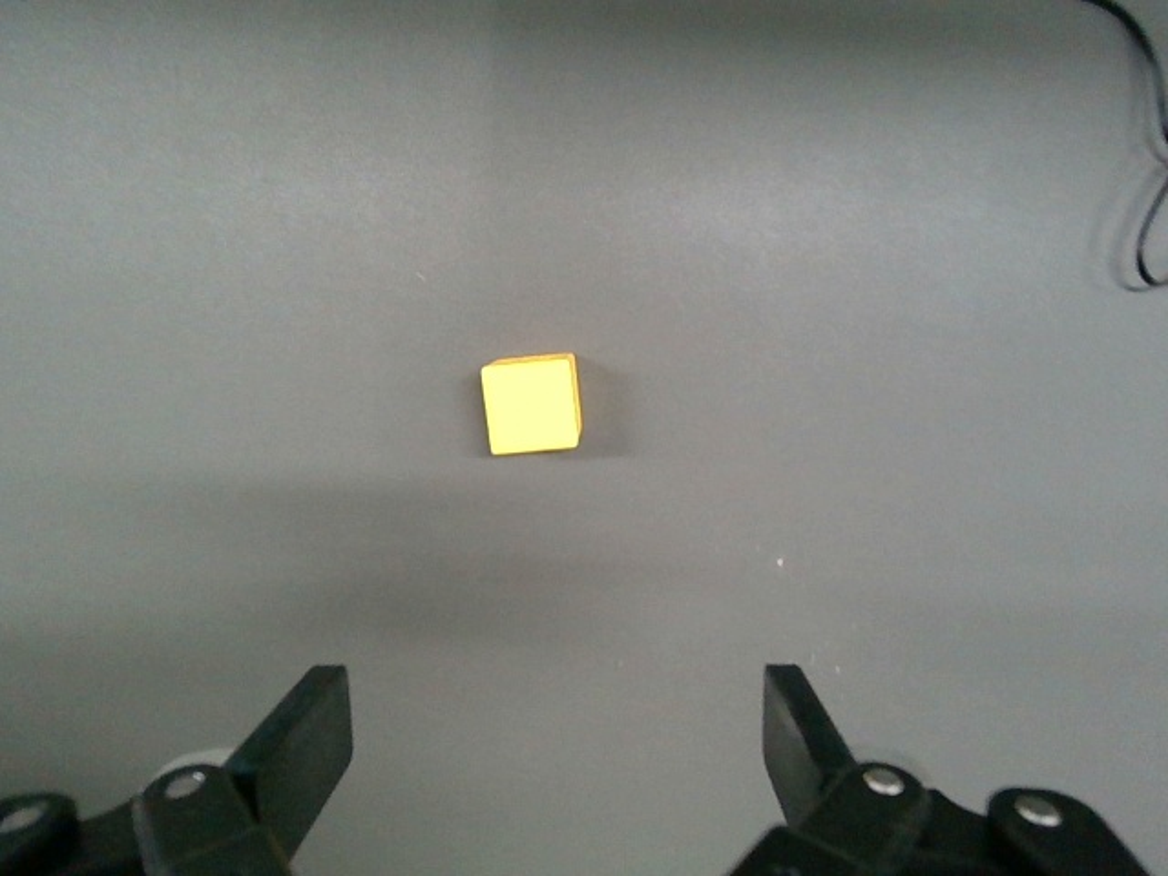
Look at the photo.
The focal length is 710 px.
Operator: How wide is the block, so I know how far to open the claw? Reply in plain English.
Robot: The real width of the block is roughly 53mm.
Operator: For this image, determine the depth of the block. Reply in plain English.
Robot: The range from the camera to the block is 398mm.
